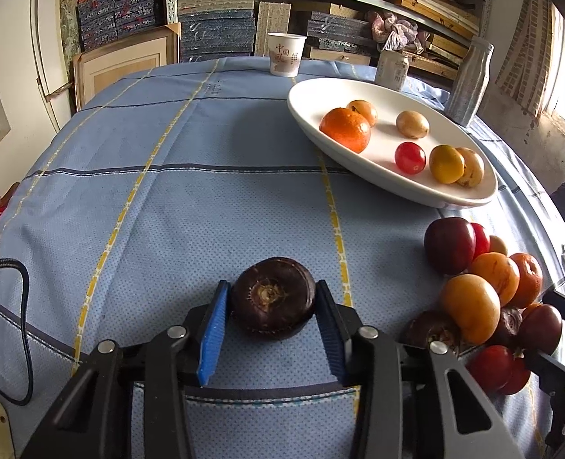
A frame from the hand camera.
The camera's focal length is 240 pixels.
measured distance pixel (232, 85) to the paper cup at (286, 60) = 12.0 centimetres
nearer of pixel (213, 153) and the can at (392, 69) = Pixel (213, 153)
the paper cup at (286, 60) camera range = 35.8 centimetres
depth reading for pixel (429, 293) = 13.6 centimetres
